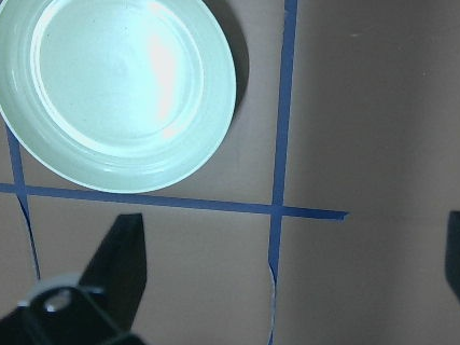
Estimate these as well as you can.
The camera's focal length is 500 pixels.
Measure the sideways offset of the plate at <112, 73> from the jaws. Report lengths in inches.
5.4 inches left
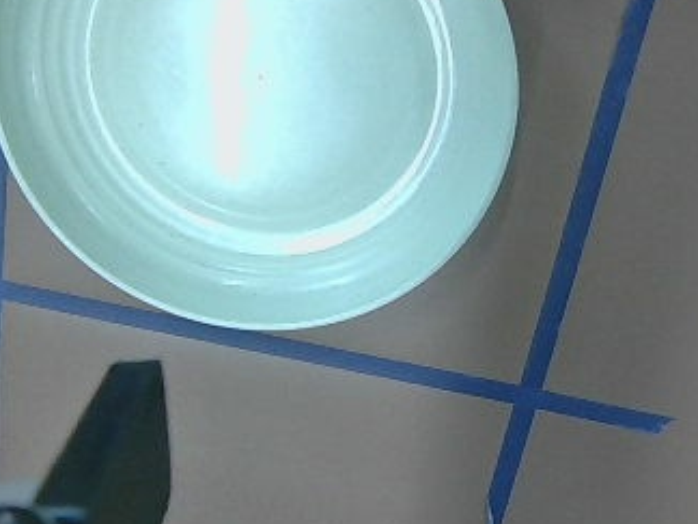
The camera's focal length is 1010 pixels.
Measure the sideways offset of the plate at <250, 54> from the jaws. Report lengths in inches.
2.8 inches left
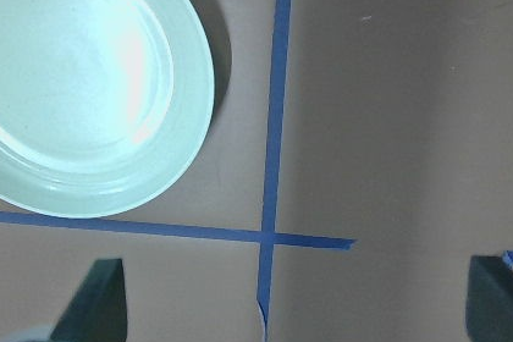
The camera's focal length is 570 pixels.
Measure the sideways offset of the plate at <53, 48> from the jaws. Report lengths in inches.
5.7 inches left
